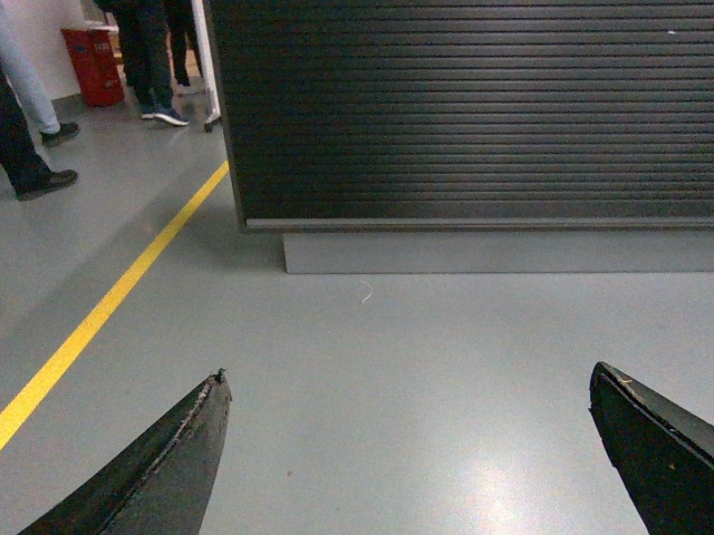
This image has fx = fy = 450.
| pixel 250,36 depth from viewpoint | 89 cm |
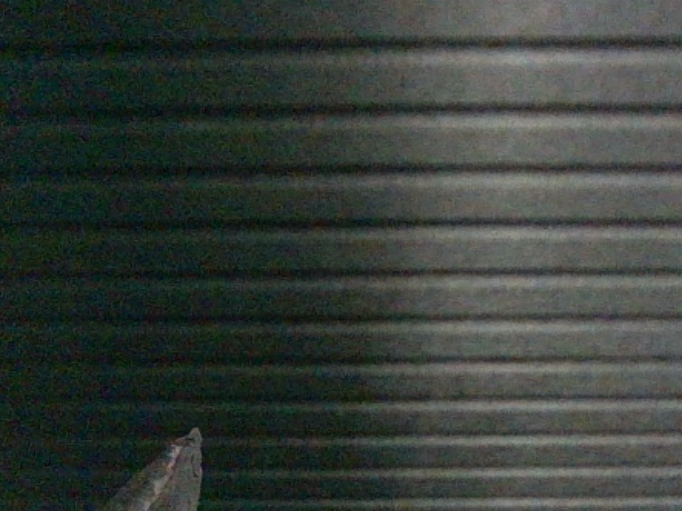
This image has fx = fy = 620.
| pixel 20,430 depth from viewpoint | 31 cm |
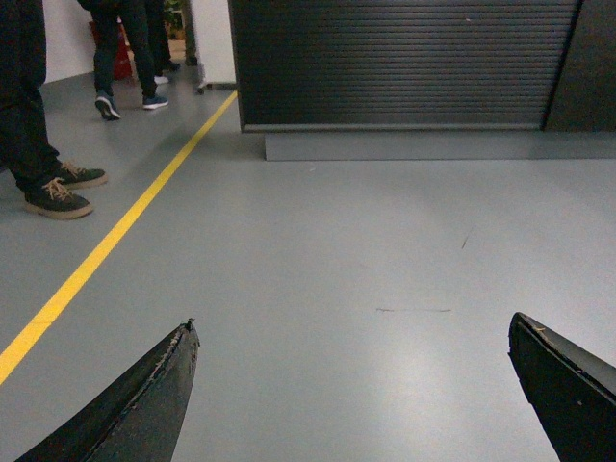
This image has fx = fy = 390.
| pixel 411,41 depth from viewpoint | 159 cm |
